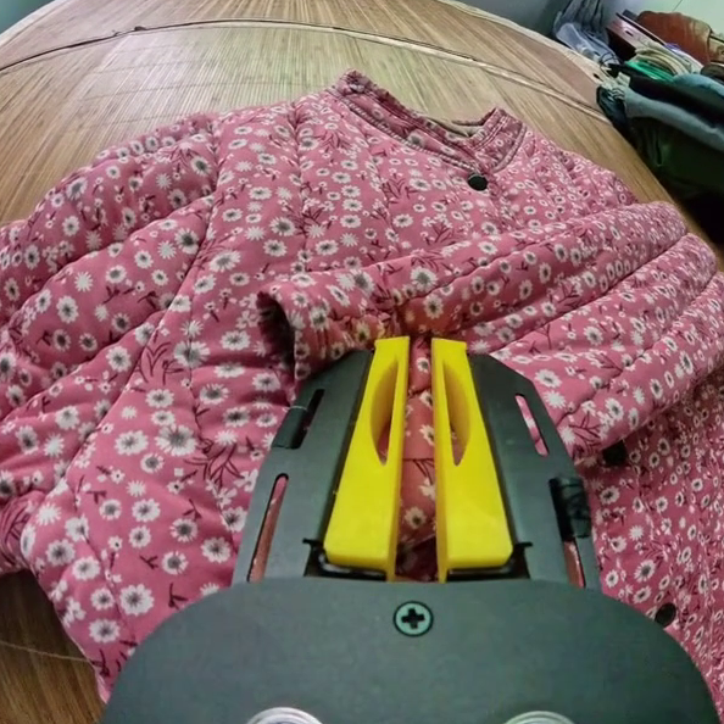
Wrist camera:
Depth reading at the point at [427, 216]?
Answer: Close to 222 mm.
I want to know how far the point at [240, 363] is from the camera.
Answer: Estimated at 158 mm.
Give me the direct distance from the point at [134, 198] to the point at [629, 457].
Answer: It's about 359 mm.
